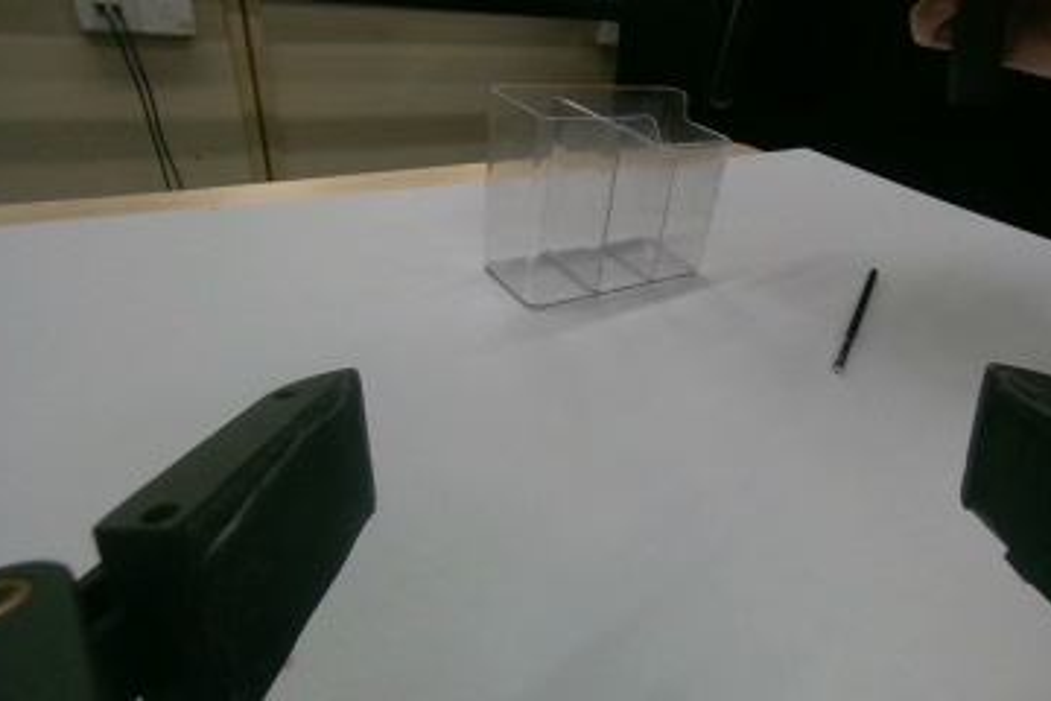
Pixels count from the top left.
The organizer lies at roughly 31.5 centimeters from the camera.
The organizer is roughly 12.9 centimeters across.
